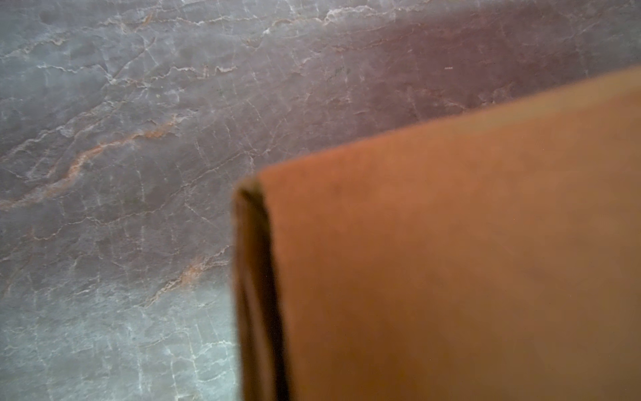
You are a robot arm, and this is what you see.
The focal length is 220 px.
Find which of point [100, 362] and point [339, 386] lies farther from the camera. point [100, 362]
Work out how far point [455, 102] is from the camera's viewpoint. That's 171 mm.
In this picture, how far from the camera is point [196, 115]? Roughly 169 mm from the viewpoint.
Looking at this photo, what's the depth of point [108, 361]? Maybe 148 mm.
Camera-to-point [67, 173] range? Close to 164 mm.
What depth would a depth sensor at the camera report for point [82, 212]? That's 160 mm.
